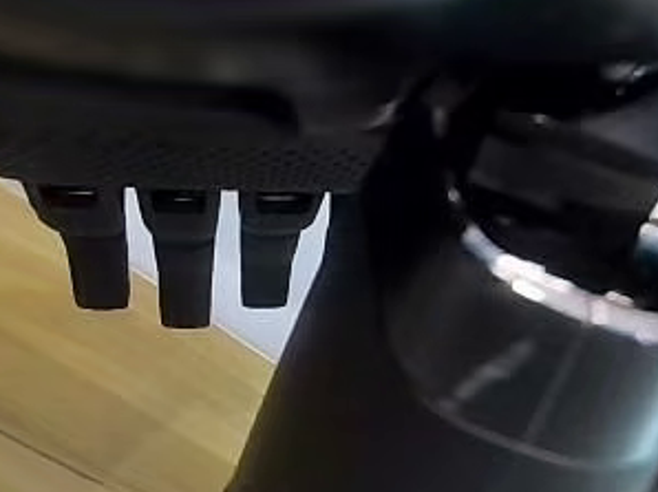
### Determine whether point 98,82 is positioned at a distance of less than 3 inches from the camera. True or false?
True.

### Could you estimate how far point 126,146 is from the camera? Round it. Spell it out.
Three inches.

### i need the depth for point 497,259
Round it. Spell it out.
Two inches.

